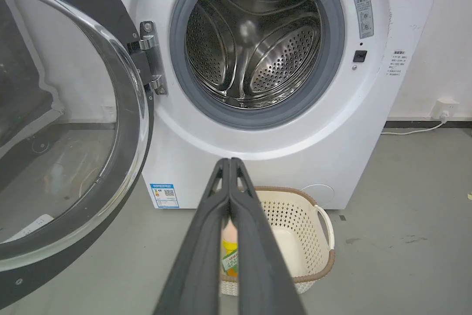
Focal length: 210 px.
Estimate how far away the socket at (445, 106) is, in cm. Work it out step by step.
Actual size ~ 10.6 cm
Endpoints: (439, 119), (450, 98)
Size in the image = sqrt((450 - 439)**2 + (119 - 98)**2) = 24 px
Distance = focal length * actual size / size in the image = 210 * 10.6 / 24 = 92.8 cm
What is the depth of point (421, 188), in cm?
75.4
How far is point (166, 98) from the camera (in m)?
0.477
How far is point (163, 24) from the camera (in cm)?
39.1
